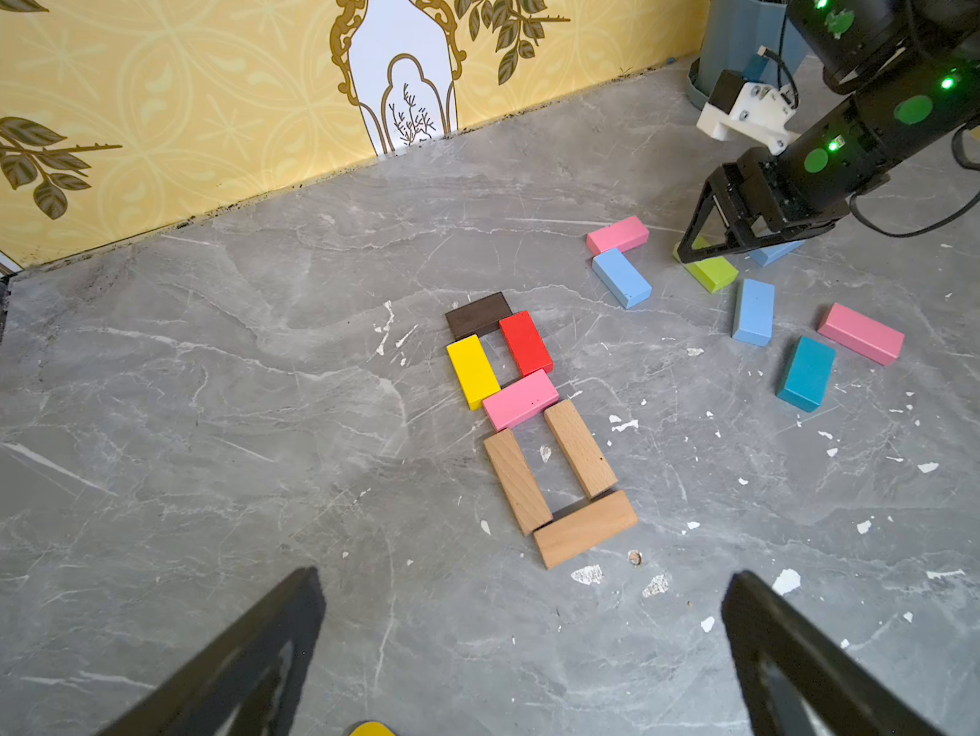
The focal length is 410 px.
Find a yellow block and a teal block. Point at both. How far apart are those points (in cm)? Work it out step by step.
Yellow block: pixel (476, 376), depth ≈ 36.2 cm
Teal block: pixel (809, 368), depth ≈ 35.1 cm
Gap in the image plane ≈ 28.3 cm
Depth gap = 36.2 - 35.1 = 1.1 cm
Total distance = √(gap in the image plane² + depth gap²) = √(28.3² + 1.1²) = 28.3 cm
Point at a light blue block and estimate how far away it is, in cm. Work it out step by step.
Location: (616, 271)
Opposite edges: (602, 254), (641, 301)
Size in the image = √((641 - 602)² + (301 - 254)²) = 61 px
True size ≈ 6.1 cm
Depth = focal length × true size / size in the image = 410 × 6.1 / 61 = 41.0 cm
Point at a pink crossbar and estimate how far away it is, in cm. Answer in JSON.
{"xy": [846, 327], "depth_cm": 36.9}
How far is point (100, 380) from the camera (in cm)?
39.2
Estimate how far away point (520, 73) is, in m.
0.57
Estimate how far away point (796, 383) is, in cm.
34.5
